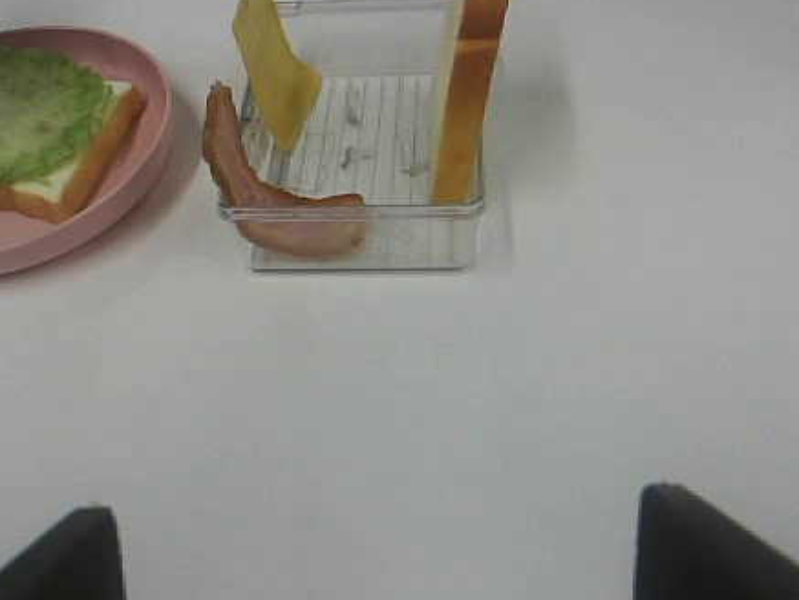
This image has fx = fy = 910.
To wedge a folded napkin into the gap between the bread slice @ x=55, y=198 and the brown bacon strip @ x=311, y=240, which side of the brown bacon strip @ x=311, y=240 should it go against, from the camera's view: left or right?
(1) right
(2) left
2
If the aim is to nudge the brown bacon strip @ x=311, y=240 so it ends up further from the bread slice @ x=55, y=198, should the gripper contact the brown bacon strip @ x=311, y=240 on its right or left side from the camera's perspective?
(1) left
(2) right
1
